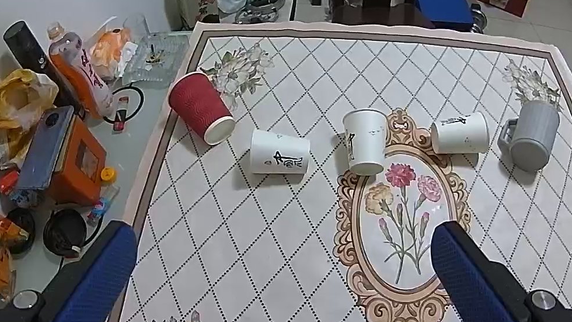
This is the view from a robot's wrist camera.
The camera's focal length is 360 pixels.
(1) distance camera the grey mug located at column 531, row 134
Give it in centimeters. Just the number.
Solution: 48.7
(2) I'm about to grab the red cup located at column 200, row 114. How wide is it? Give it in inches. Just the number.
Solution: 3.0
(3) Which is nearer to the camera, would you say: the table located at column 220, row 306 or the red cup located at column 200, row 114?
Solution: table
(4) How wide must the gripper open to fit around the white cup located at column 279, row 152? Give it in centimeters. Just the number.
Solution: 6.1
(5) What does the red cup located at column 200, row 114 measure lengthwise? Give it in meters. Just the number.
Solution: 0.129
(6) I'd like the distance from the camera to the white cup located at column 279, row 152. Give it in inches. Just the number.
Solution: 20.9
